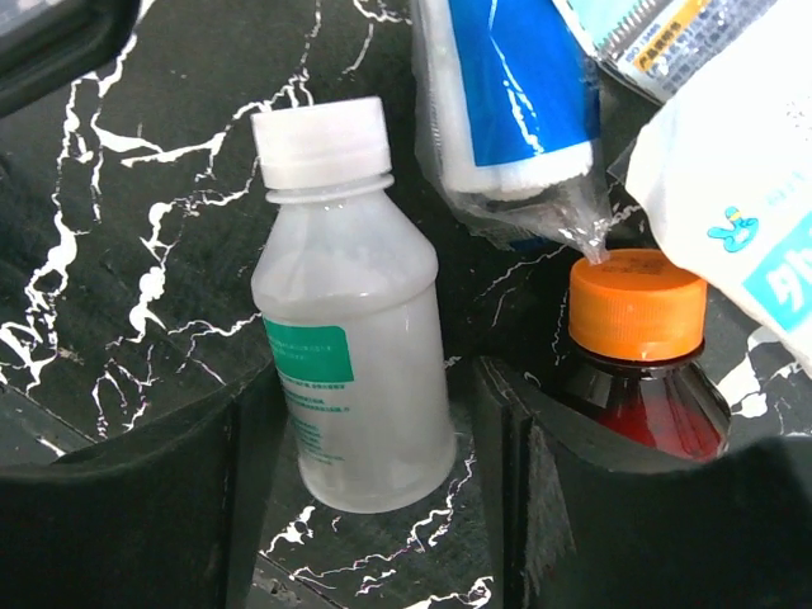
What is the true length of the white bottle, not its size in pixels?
Approximately 9.7 cm.
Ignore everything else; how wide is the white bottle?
Approximately 4.1 cm.
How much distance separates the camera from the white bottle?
Approximately 10.7 cm.
